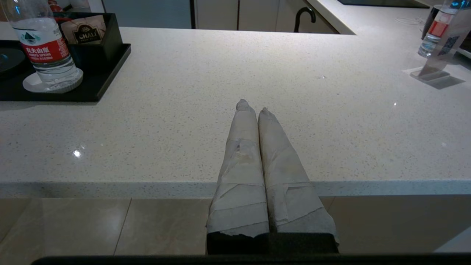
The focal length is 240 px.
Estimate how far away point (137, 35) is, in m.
0.69
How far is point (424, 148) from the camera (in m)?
0.40
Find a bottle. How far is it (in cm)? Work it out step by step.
Pixel: (28, 13)
Edges: (24, 50), (60, 32)
Size in the image = sqrt((60 - 24)^2 + (50 - 32)^2) = 40 px
Actual size ≈ 6.5 cm
Depth = focal length * actual size / size in the image = 240 * 6.5 / 40 = 39.0 cm
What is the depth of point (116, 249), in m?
1.09
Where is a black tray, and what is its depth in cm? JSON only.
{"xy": [89, 92], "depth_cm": 46.4}
